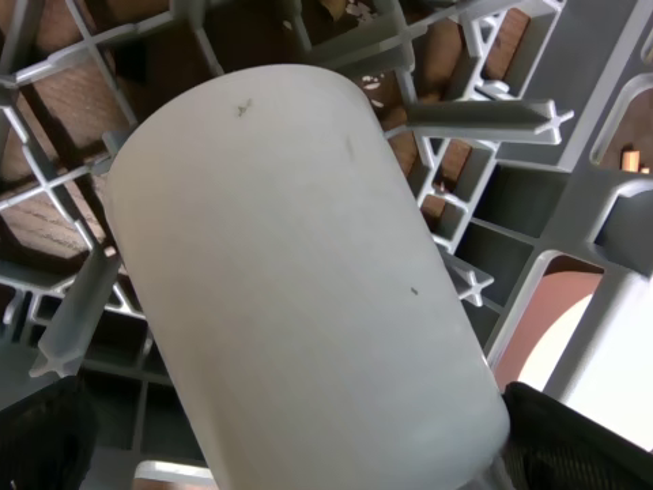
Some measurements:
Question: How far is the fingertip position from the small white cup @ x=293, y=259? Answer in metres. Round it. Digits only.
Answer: 0.04

